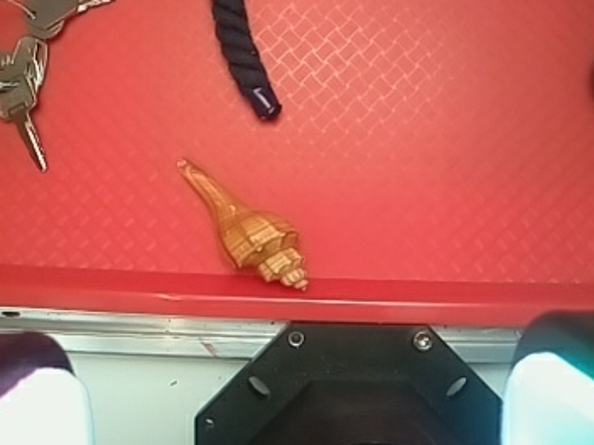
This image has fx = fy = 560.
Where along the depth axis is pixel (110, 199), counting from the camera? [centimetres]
about 28.3 centimeters
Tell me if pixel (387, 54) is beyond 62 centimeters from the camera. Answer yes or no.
no
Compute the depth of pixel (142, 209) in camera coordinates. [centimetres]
about 28.4 centimeters
